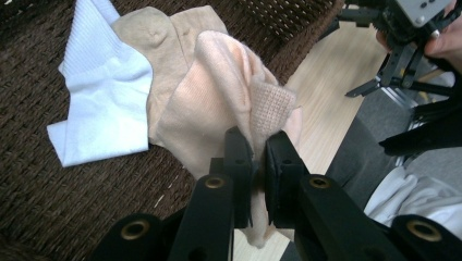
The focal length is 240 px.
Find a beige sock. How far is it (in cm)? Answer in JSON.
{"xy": [228, 95], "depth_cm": 10.6}
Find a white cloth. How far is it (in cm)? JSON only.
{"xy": [106, 71], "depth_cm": 25.5}
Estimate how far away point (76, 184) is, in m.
0.244
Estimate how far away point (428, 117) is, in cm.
132.5
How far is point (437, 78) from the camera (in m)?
1.392
